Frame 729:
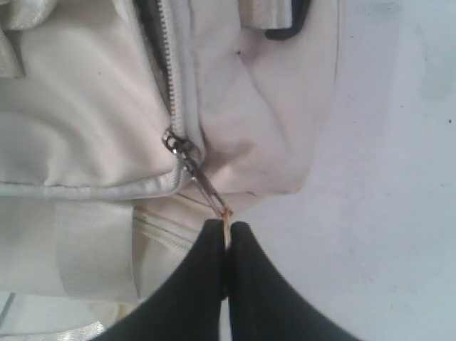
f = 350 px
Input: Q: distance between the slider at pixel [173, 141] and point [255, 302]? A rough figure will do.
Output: 83 mm
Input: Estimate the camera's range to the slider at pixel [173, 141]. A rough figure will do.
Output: 141 mm
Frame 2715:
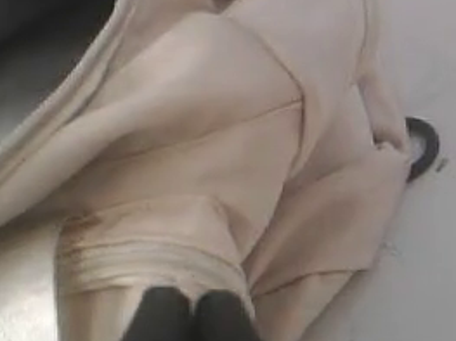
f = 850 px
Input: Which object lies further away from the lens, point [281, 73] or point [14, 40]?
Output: point [14, 40]
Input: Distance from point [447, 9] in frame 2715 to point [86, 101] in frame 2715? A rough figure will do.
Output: 231 mm
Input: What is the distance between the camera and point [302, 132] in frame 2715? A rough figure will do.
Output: 240 mm
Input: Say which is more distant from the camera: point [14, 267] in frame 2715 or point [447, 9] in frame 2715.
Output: point [447, 9] in frame 2715
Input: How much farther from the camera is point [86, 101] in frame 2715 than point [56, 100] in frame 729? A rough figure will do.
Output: 86 mm
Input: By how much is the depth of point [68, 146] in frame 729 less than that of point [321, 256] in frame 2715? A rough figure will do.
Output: 155 mm
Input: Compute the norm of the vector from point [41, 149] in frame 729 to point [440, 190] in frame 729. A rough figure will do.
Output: 276 mm
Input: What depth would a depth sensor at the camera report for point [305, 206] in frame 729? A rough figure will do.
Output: 270 mm
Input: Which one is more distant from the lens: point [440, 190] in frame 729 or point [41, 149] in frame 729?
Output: point [440, 190] in frame 729
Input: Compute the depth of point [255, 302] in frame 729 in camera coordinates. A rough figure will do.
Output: 72 mm
